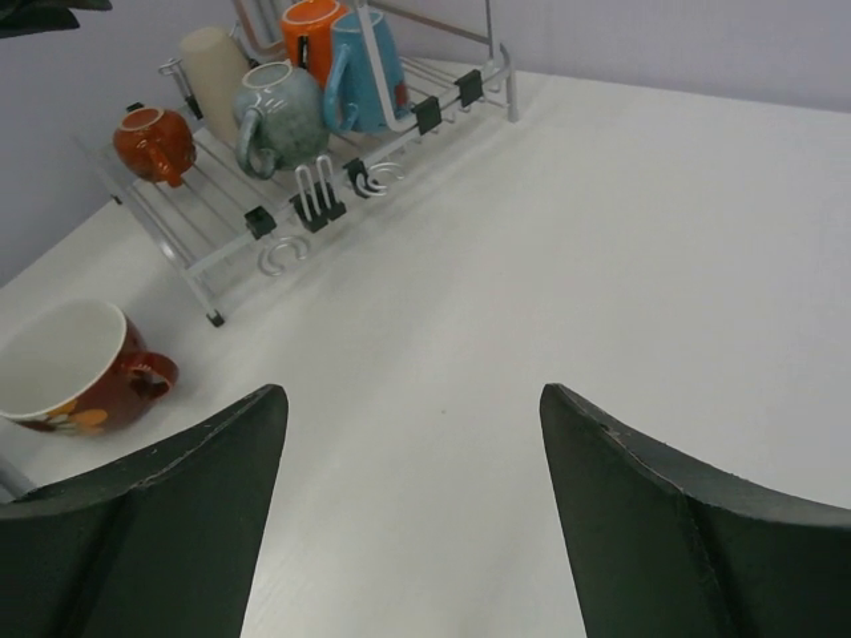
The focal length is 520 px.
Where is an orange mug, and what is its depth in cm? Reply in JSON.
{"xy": [154, 145], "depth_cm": 55.4}
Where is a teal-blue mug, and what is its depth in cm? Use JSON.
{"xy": [353, 105], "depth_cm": 55.1}
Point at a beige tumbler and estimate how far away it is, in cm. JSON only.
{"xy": [214, 60], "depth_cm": 55.3}
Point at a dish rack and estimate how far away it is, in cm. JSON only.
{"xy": [188, 219], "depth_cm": 56.0}
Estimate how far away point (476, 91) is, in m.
0.555
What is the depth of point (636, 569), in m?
0.085
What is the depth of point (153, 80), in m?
0.719
